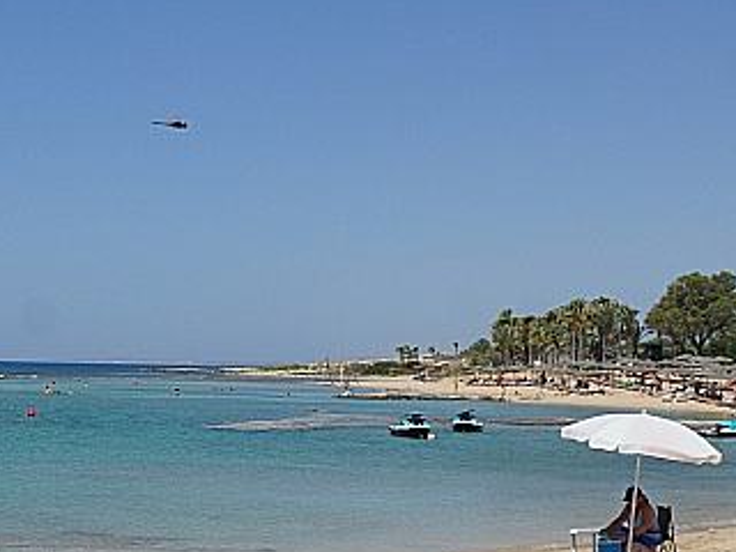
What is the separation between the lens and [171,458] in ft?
123

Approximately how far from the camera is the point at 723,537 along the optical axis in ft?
68.3

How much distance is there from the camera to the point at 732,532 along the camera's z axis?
856 inches

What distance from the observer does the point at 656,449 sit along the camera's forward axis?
555 inches

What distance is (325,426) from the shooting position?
59875mm

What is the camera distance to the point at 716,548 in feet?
61.9

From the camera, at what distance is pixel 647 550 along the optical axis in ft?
50.0
